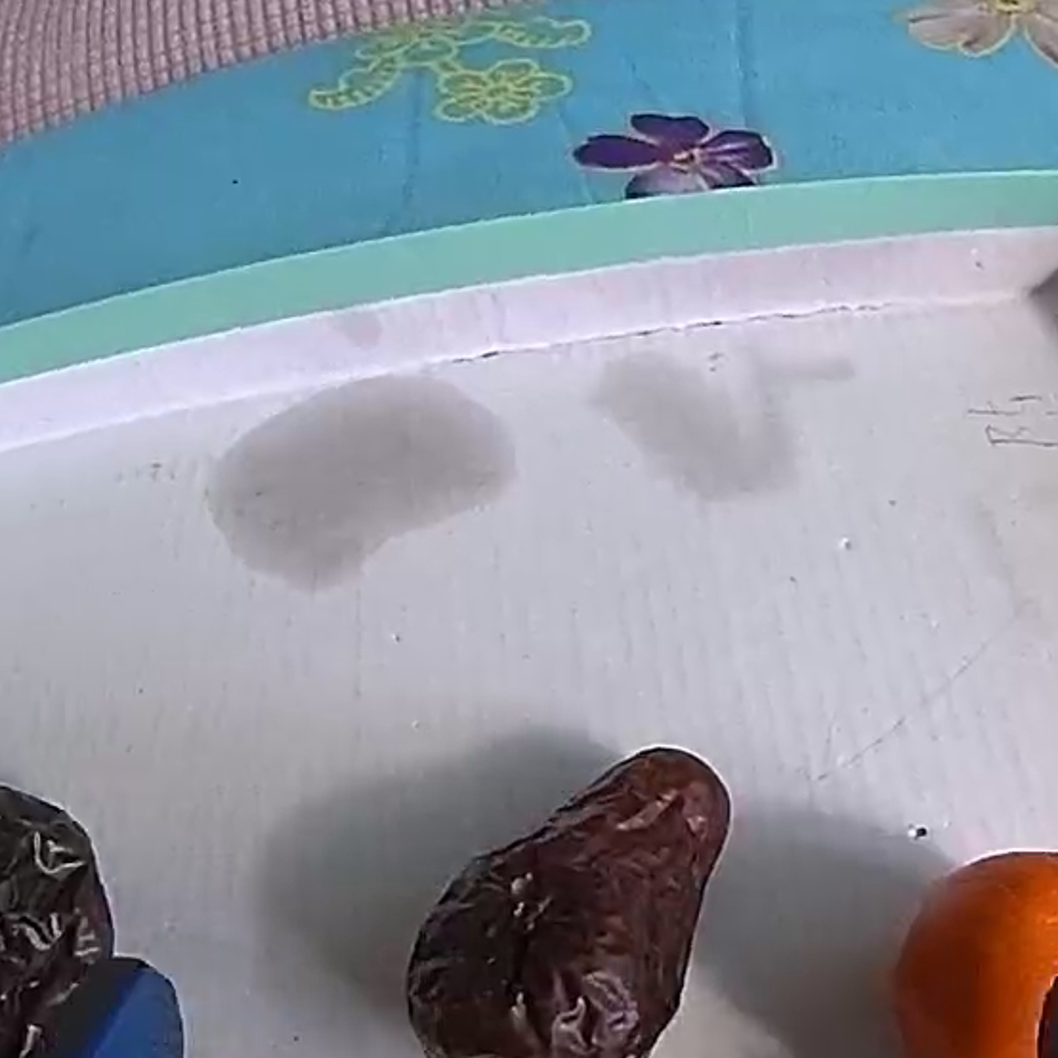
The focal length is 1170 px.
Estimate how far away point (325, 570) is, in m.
0.211
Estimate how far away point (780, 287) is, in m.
0.230
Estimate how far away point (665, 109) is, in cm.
28.4
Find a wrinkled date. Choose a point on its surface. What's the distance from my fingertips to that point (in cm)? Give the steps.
Where the fingertips would meet: at (611, 975), depth ≈ 12.9 cm
Wrinkled date: at (549, 963), depth ≈ 13.6 cm
Forward = object depth - fingertip depth = 13.6 - 12.9 = 0.7 cm
Right of the fingertips ≈ -0.7 cm
Down from the fingertips ≈ 0.0 cm
Distance = √(forward² + right² + down²) = √(0.7² + (-0.7)² + 0.0²) = 1.0 cm
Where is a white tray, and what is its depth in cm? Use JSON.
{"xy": [952, 533], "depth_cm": 20.1}
